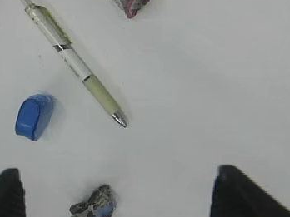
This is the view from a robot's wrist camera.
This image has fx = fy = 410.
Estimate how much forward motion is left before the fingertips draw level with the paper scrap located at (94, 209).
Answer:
Still 17.3 cm.
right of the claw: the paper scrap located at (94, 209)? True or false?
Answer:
False
